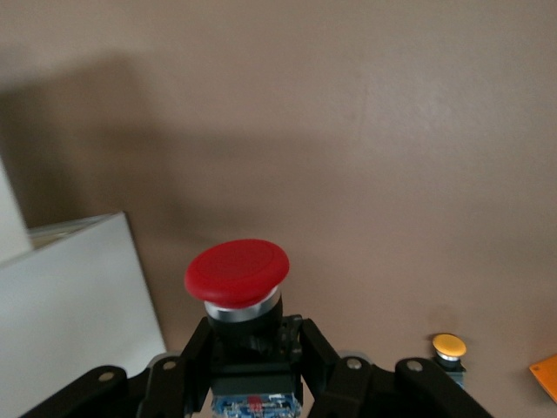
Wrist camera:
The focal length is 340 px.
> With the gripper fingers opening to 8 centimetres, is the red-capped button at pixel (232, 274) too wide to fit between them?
No
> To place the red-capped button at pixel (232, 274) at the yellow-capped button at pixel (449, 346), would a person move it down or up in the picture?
Down
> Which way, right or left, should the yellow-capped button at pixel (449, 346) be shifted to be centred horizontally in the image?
Left
